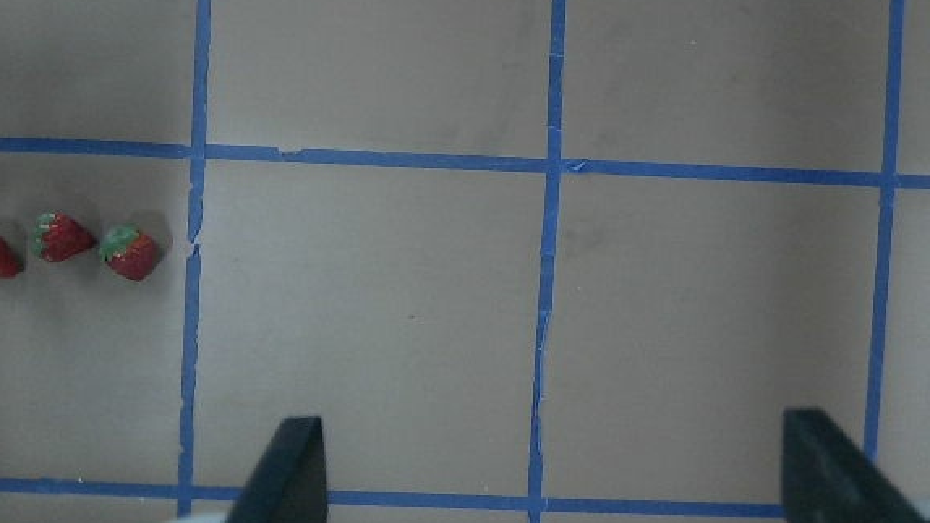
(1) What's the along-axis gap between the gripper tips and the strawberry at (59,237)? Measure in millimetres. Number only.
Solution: 321
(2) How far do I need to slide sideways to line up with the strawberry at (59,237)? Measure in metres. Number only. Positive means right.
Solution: -0.296
